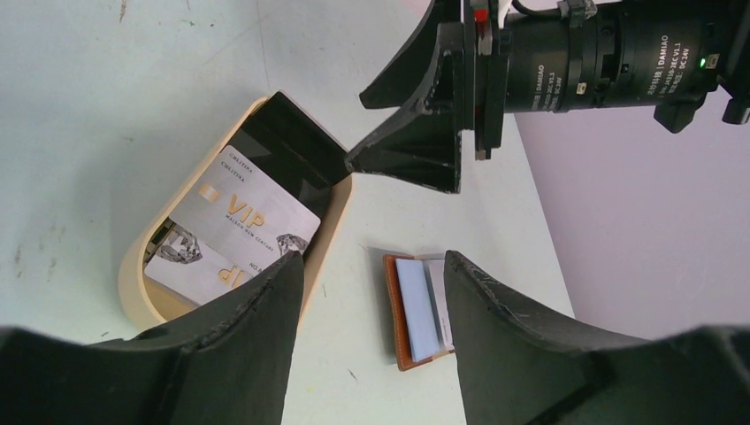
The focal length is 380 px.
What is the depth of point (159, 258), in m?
0.209
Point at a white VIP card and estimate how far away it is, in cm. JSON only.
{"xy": [238, 210], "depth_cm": 24.3}
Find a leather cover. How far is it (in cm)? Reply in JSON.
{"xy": [404, 360], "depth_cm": 33.2}
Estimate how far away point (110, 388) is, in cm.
4.6
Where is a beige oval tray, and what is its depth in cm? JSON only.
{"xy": [144, 305], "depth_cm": 17.7}
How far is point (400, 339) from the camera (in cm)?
33.6
